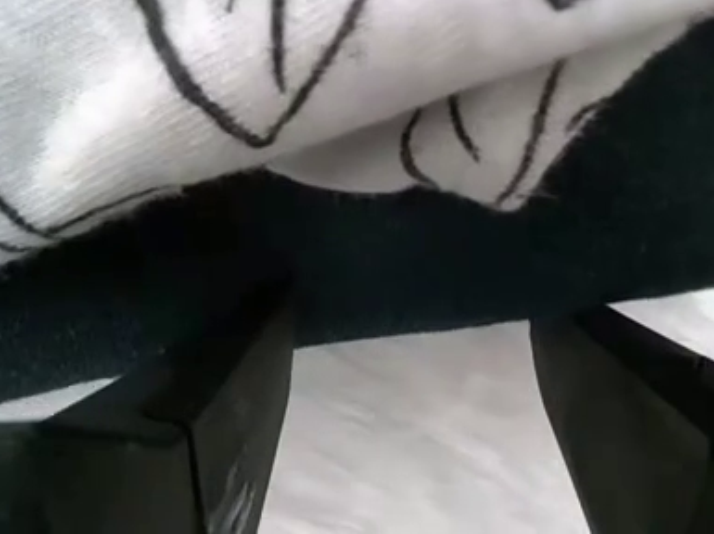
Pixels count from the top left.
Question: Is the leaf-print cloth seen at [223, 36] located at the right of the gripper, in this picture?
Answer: no

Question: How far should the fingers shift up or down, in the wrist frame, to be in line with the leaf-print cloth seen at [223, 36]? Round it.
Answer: up: 2 inches

